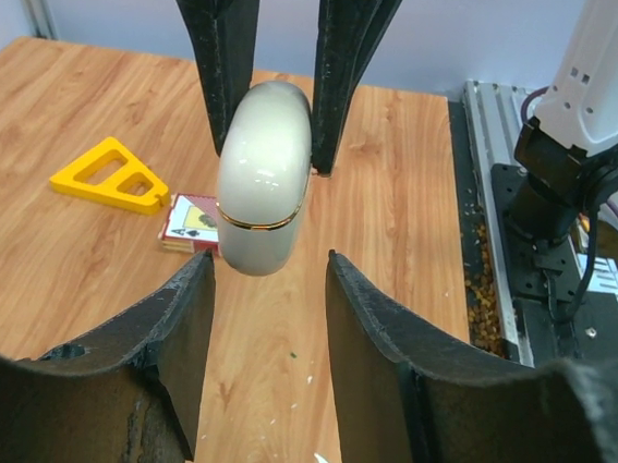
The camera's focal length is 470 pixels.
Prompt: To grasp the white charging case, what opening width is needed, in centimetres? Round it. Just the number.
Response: 2

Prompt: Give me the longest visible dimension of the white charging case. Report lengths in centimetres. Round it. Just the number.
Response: 5

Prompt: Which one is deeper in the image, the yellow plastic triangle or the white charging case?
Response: yellow plastic triangle

